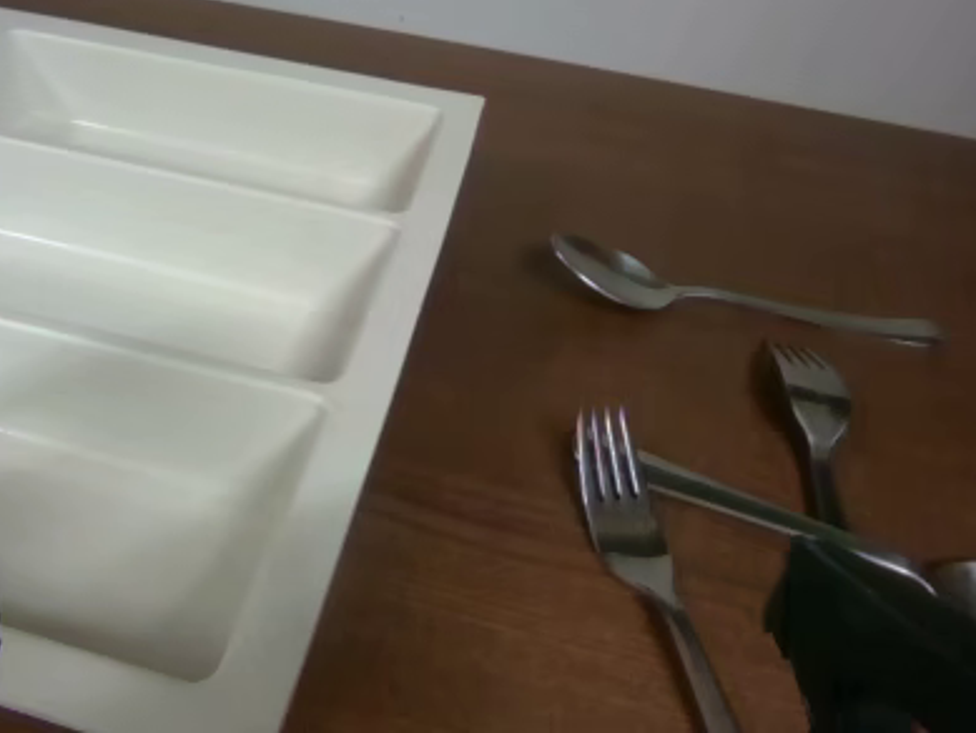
If someone wants to set a spoon beside the spoon seen at (608, 269) on the same side as the gripper, which side, right or left, in the camera's view should they use?
1: left 2: right
Answer: 1
Would packing the spoon seen at (608, 269) away shrink the tally of items left of the gripper in the camera's view?
1: yes 2: no
Answer: 2
On a round trip from its current spot to the silver utensil seen at (620, 508) and back, does the gripper's return leg head left in the camera view?
1: no 2: yes
Answer: 2
